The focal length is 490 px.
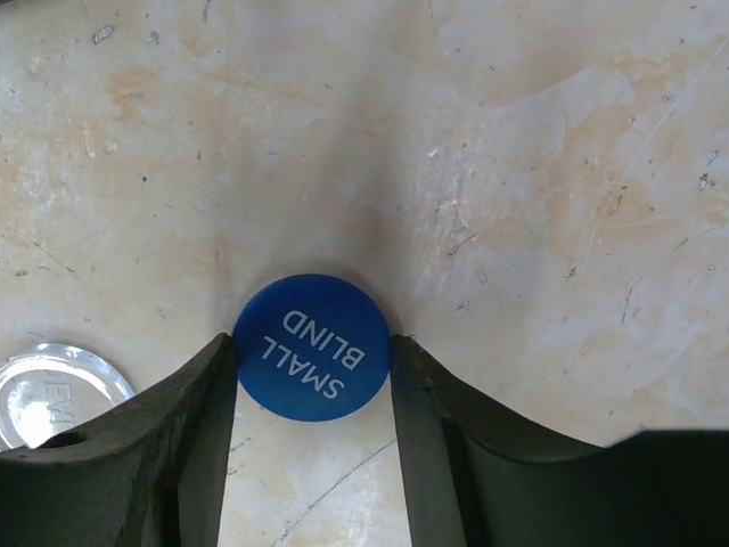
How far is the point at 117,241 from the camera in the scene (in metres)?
0.137

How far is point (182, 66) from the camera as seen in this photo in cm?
12.3

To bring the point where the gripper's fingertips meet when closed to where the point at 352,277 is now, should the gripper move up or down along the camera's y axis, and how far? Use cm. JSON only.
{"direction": "up", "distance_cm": 2.0}

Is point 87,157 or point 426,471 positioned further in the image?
point 87,157

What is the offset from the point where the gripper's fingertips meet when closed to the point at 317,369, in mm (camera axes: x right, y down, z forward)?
(-1, 7, -2)

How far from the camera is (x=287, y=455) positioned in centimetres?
16.5

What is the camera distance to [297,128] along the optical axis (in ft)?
0.428

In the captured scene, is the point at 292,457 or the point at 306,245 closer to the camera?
the point at 306,245

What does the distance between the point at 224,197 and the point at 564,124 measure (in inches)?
3.71

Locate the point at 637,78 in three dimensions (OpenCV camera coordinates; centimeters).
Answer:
(7.1, -5.1, 13.3)

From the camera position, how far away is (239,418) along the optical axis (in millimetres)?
159

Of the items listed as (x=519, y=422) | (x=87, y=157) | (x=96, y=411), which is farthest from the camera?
(x=96, y=411)

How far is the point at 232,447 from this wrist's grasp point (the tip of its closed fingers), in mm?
50

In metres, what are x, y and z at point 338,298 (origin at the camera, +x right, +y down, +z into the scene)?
(-0.008, 0.007, 0.142)

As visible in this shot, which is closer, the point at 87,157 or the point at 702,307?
the point at 87,157

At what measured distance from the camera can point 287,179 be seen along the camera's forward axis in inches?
5.30

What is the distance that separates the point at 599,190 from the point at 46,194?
155 mm

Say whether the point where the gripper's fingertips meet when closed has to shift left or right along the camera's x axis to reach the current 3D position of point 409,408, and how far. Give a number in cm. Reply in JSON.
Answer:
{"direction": "right", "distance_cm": 2.4}

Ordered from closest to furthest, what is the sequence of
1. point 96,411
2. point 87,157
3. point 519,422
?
point 519,422 < point 87,157 < point 96,411

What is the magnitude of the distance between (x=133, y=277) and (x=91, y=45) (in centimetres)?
6.3

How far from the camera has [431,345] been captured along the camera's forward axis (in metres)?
0.155

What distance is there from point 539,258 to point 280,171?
7.9cm

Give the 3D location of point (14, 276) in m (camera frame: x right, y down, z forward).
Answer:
(-0.103, 0.001, 0.137)

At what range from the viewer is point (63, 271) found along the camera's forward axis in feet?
0.454

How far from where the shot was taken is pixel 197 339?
0.148 meters

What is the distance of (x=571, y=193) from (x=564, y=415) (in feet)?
0.244

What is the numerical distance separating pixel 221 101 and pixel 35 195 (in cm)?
5.9
